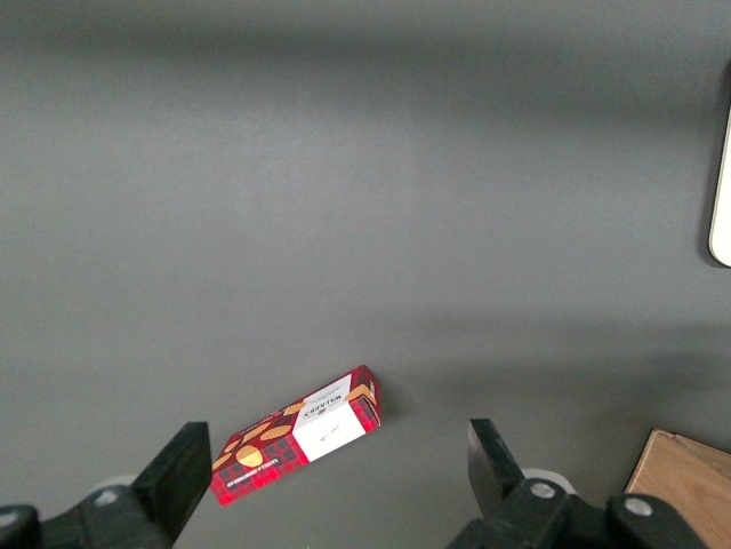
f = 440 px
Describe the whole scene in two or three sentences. A small red and black checked box with a white label and pictures of round golden biscuits lies on a plain grey surface. Two dark gripper fingers reach in from the bottom of the view. Part of a wooden object shows at the lower right, and the rounded edge of something white shows at the right.
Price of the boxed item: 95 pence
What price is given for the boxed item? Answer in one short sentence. The price given is 95 pence.
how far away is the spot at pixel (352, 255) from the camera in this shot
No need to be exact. Roughly 22 inches
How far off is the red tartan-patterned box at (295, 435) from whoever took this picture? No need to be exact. Roughly 19 inches
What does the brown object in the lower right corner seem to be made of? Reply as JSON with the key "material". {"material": "wood"}
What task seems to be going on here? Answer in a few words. Picking up a small box
